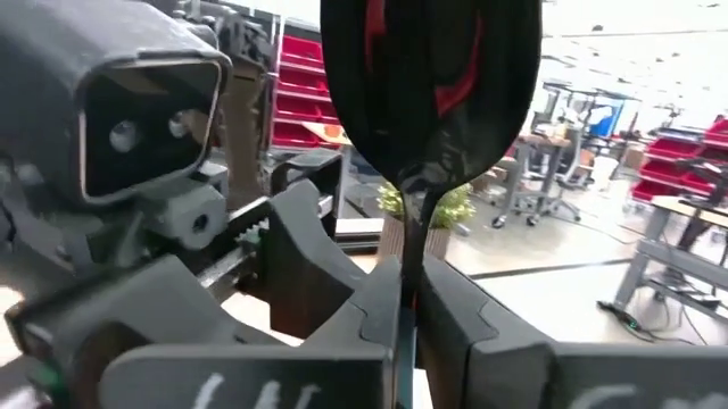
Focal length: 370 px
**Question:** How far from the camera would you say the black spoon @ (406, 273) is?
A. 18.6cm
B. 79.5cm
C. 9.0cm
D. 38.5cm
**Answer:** C. 9.0cm

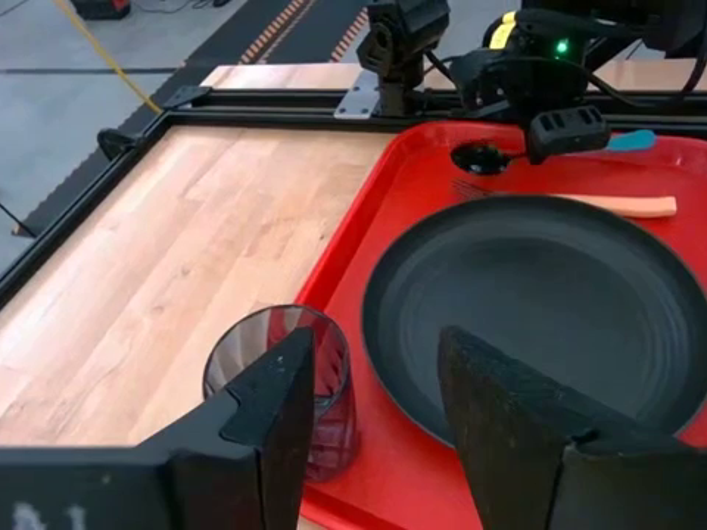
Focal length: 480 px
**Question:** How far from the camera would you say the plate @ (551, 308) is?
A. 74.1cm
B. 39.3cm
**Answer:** B. 39.3cm

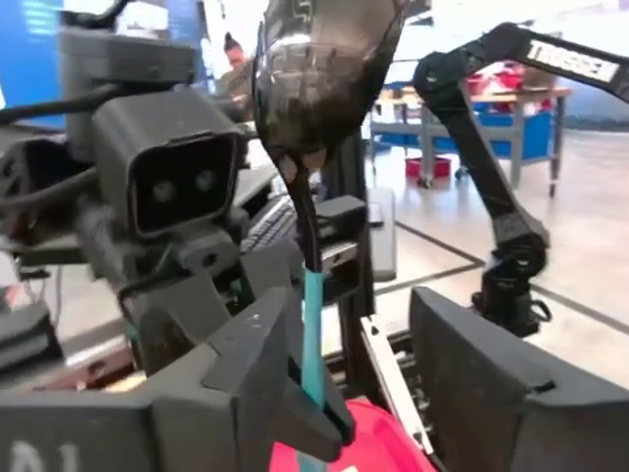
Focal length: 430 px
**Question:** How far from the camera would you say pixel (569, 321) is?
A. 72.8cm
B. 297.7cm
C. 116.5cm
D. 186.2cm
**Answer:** D. 186.2cm

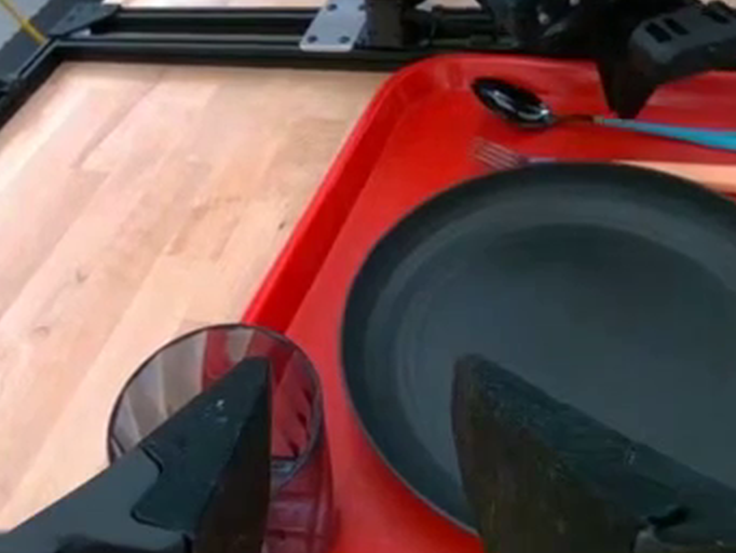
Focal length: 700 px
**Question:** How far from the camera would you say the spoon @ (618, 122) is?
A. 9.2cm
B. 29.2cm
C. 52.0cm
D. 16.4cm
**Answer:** C. 52.0cm

